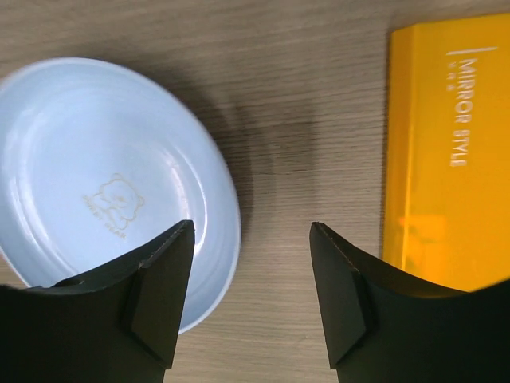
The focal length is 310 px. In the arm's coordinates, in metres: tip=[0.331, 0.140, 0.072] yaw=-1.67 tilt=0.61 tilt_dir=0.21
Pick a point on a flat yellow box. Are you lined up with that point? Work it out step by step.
Flat yellow box: pixel (446, 159)
Going straight down, the gripper lands at: (271, 192)
Error right in the picture ≈ 0.096 m
Error up in the picture ≈ 0.030 m
Picture right, in the arm's axes = (cos(yaw), sin(yaw)) = (cos(-1.67), sin(-1.67)) = (-0.099, -0.995)
Picture up, in the arm's axes = (-sin(yaw), cos(yaw)) = (0.995, -0.099)
Move = error right × picture right + error up × picture up = 0.096 × (-0.099, -0.995) + 0.030 × (0.995, -0.099) = (0.020, -0.098) m
New position = tip + move = (0.331, 0.140) + (0.020, -0.098) = (0.351, 0.042) m
Length of the move = √(0.020² + (-0.098)²) = 0.100 m
Lined up (within 0.02 m)? 0.100 ≥ 0.02, so no
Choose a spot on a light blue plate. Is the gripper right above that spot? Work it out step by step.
Light blue plate: pixel (103, 183)
Going straight down, the gripper lands at: (271, 192)
Error right in the picture ≈ -0.120 m
Error up in the picture ≈ -0.001 m
Picture right, in the arm's axes = (cos(yaw), sin(yaw)) = (cos(-1.67), sin(-1.67)) = (-0.099, -0.995)
Picture up, in the arm's axes = (-sin(yaw), cos(yaw)) = (0.995, -0.099)
Move = error right × picture right + error up × picture up = -0.120 × (-0.099, -0.995) + (-0.001) × (0.995, -0.099) = (0.011, 0.119) m
New position = tip + move = (0.331, 0.140) + (0.011, 0.119) = (0.342, 0.259) m
Length of the move = √(0.011² + 0.119²) = 0.120 m
Lined up (within 0.02 m)? 0.120 ≥ 0.02, so no
